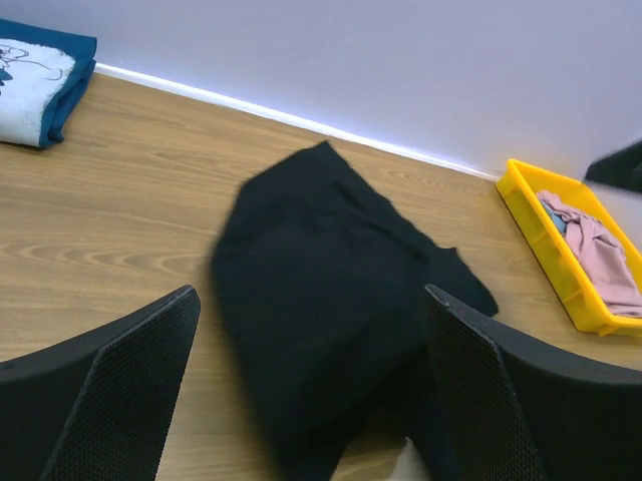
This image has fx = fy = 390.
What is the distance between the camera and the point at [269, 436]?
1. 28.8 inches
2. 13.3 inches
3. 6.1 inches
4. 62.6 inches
2
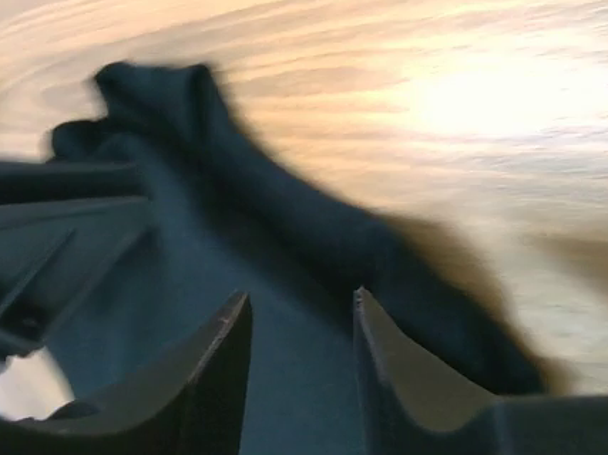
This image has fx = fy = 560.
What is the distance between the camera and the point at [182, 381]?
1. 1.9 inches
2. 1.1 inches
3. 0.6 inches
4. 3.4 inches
4
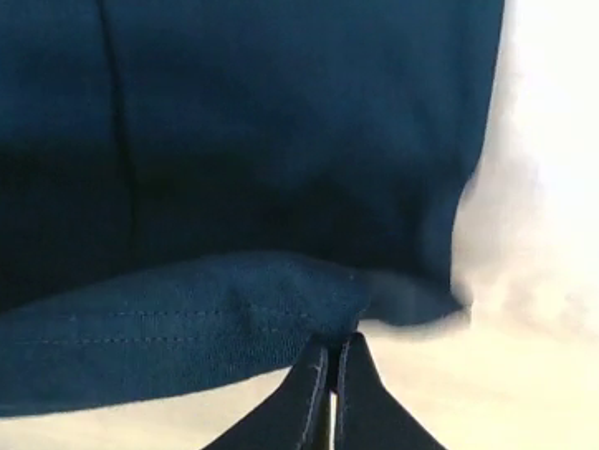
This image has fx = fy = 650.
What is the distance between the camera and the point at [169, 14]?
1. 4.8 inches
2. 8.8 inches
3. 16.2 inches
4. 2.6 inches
2
